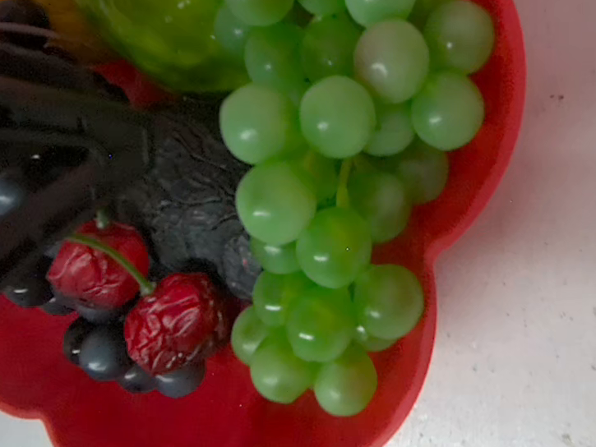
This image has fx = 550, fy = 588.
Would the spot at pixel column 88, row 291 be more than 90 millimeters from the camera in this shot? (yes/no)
yes
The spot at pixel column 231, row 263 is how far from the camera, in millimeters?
178 millimeters
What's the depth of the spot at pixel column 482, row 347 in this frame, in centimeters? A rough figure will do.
18 centimeters
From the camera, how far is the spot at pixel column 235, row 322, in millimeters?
184 millimeters
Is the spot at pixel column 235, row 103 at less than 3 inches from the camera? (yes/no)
no
